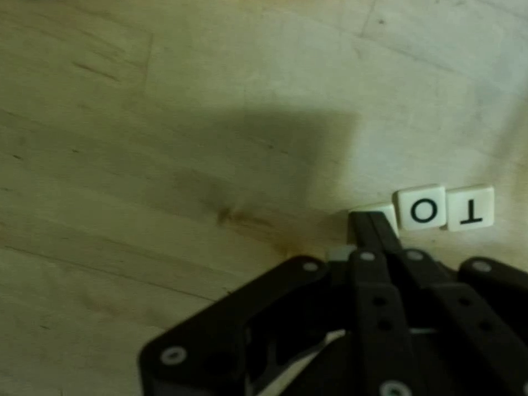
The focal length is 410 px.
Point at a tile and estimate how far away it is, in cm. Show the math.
Pixel: (422, 200)
Edges: (398, 210), (445, 204)
Span in pixels = √((445 − 398)² + (210 − 204)²) = 47 px
Physical span ≈ 1.9 cm
Depth = focal length × physical span / span in pixels = 410 × 1.9 / 47 = 16.6 cm
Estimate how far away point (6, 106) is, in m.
0.158
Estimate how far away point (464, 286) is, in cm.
10.3
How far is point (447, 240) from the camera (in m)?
0.179
